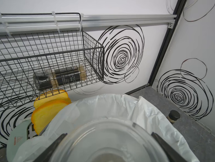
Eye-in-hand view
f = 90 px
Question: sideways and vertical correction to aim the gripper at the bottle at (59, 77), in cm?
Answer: left by 10.8 cm / up by 0.7 cm

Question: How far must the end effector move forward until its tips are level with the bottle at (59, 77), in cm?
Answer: approximately 12.8 cm

